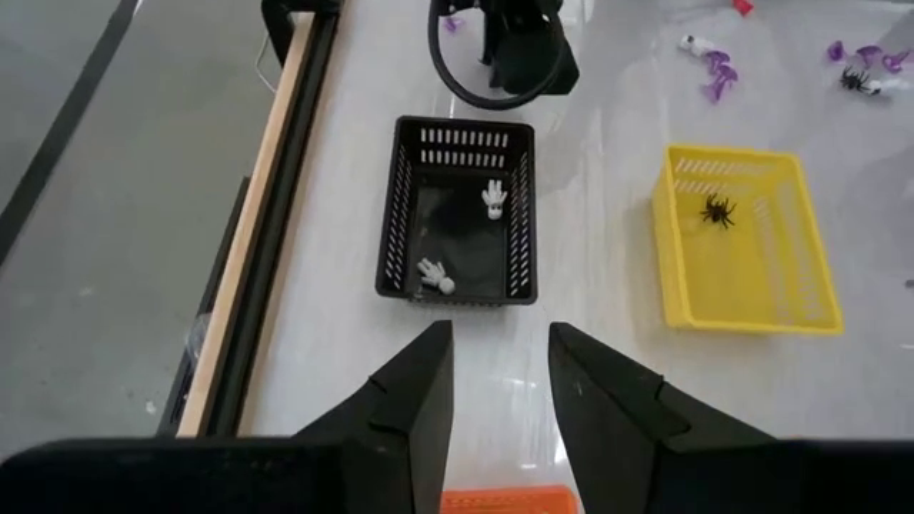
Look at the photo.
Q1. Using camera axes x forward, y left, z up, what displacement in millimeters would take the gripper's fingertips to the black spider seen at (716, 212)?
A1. [301, -217, 64]

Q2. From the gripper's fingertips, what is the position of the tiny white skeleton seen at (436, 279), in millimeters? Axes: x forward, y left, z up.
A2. [262, 30, 5]

